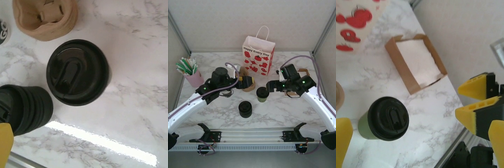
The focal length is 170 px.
* **lateral move to align with the brown pulp carrier near (41, 12) (meters; count right as positive):** -0.102
* **TCP to the brown pulp carrier near (41, 12) along tool axis (meters):** 0.269
* **Wrist-cam up/down from the gripper's centerline toward the brown pulp carrier near (41, 12):** up
